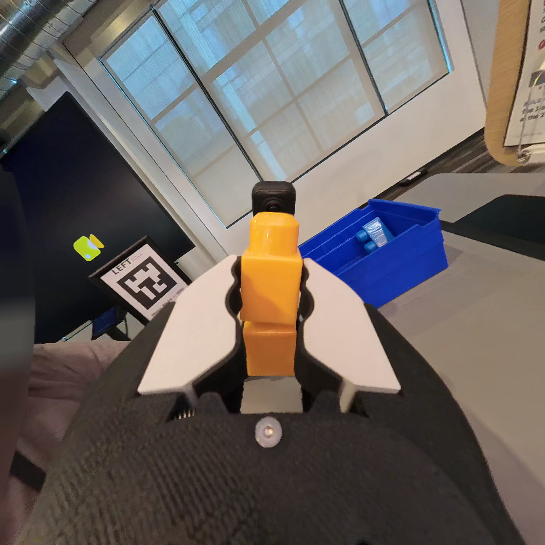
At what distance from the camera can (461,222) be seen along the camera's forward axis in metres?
0.430

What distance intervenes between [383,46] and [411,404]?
3.430 metres

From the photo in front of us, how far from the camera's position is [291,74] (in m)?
2.394

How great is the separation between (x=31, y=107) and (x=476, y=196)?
360.0 centimetres

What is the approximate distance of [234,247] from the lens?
2990mm

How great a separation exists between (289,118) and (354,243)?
259.9cm

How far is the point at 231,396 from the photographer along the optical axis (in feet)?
1.066

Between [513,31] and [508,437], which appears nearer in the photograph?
[508,437]

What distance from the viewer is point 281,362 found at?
0.445 feet

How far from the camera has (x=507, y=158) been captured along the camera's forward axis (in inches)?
10.53

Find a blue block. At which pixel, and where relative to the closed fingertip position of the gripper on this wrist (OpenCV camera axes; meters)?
(373, 236), offset (0.215, -0.071, 0.341)

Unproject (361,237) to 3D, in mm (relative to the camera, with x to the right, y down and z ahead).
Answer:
(194, -76, 498)

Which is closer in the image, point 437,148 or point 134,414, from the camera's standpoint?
point 134,414

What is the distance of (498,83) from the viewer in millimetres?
260

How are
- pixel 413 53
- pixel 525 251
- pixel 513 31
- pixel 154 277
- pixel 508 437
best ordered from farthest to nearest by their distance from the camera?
pixel 413 53 > pixel 154 277 > pixel 525 251 > pixel 513 31 > pixel 508 437

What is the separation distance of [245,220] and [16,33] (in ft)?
7.089

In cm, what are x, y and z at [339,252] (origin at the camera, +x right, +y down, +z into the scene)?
(15.8, -4.7, 54.2)

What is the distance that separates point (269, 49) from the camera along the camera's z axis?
7.577ft
